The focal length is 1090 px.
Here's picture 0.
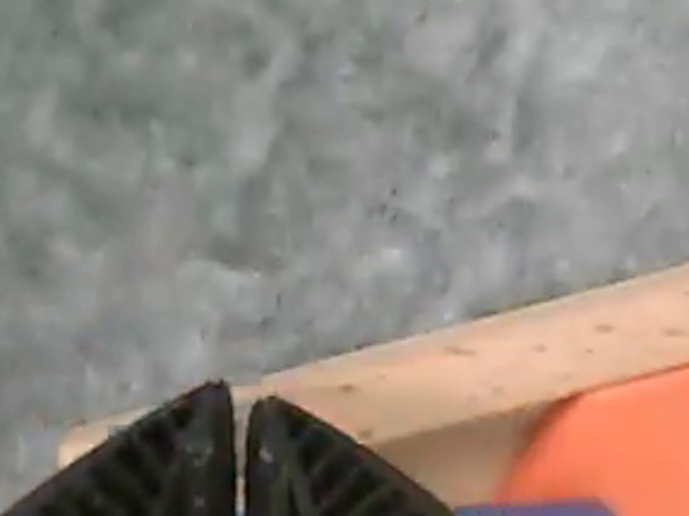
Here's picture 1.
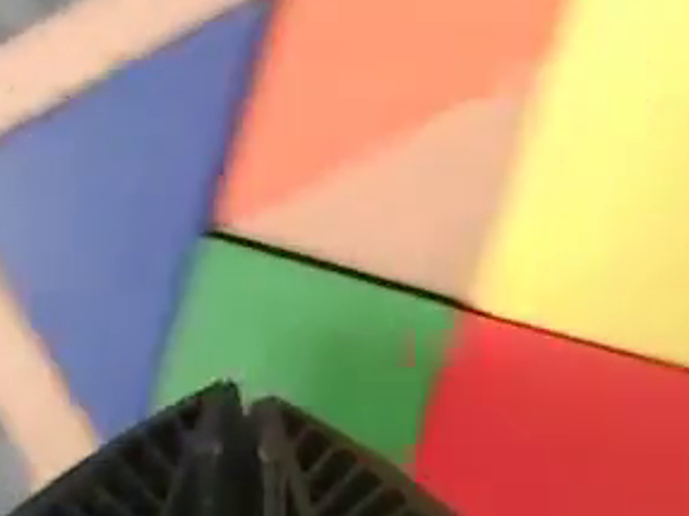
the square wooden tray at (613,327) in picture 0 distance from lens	14.1cm
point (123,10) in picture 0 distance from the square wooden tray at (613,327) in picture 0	7.6cm
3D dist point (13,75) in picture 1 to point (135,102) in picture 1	1.8cm
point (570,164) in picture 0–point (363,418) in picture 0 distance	4.3cm
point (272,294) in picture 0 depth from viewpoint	14.7cm
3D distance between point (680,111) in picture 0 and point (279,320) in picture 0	6.0cm
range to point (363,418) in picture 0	14.2cm
